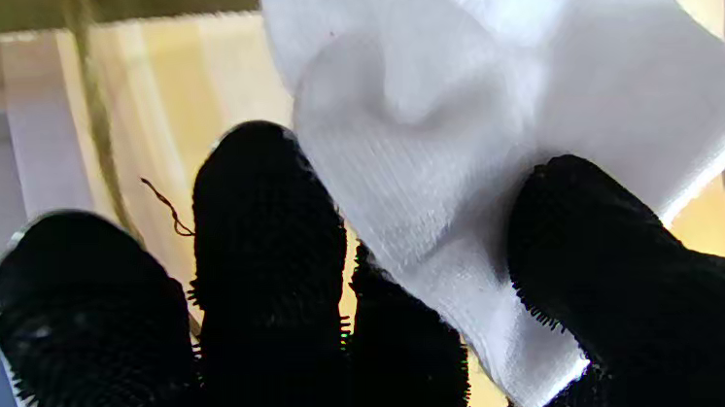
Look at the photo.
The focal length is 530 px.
Question: Which lies at a shorter distance from the camera: the point at (421, 47) or the point at (208, 110)?
Answer: The point at (421, 47)

Question: Compute the depth of the point at (221, 57) in camera coordinates.
Answer: 407 mm

Question: Would you say the point at (238, 67) lies more than 200 mm from where the camera is? Reply YES or NO.
Answer: YES

Question: Please report the distance between the lens and the point at (27, 203).
Answer: 323 mm

